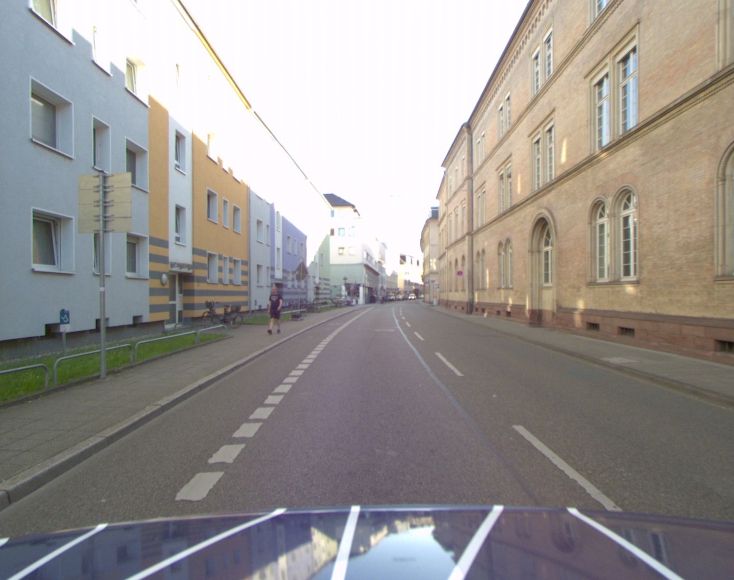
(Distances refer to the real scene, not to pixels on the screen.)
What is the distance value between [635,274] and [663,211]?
2183 mm

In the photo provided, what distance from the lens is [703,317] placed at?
9341 mm

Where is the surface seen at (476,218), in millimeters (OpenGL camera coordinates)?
(7802, 5084, -30525)

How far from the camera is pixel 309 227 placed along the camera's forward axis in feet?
135

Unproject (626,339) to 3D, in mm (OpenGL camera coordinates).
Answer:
(7357, -1408, -12177)

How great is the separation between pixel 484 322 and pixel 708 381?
624 inches

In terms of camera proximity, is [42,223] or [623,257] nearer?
[42,223]

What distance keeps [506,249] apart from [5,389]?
21994mm

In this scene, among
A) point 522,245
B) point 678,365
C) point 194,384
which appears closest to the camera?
point 194,384

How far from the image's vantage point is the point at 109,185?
6.97 metres

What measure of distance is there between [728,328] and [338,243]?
59.6m

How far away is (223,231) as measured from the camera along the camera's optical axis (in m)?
19.9

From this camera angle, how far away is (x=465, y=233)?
3245cm

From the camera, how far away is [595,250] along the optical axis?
1412cm

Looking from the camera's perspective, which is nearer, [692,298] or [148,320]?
[692,298]

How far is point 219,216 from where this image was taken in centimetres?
1942

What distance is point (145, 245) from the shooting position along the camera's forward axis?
43.6 feet

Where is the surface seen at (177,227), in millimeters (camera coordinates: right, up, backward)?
(-7271, 2401, -15984)

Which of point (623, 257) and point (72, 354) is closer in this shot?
point (72, 354)

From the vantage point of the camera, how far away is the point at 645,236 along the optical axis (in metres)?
11.3

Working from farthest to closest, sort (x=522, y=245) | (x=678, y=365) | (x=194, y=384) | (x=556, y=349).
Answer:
(x=522, y=245) > (x=556, y=349) > (x=678, y=365) > (x=194, y=384)

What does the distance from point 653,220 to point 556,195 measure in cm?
627

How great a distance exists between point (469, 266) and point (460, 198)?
672 centimetres
